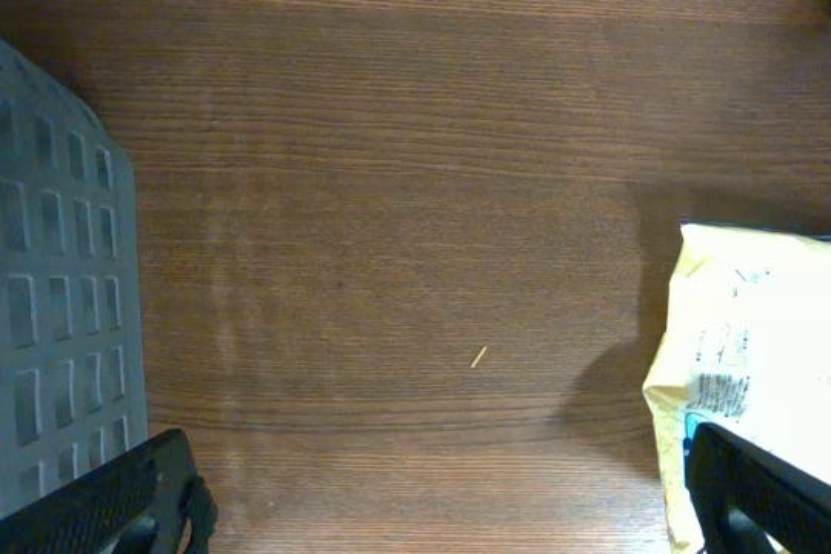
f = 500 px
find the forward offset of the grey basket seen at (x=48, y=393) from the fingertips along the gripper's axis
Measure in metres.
Around 0.101 metres forward.
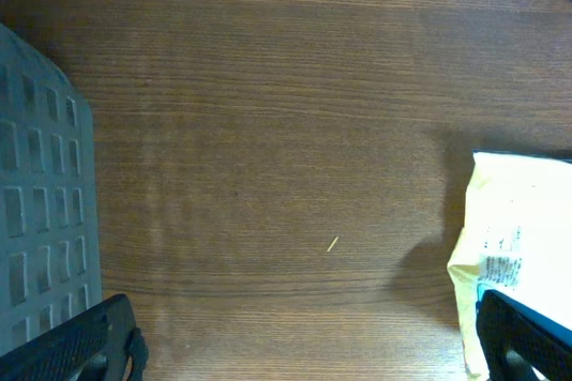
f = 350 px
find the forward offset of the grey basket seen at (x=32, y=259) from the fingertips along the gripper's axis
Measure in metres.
Around 0.092 metres forward.
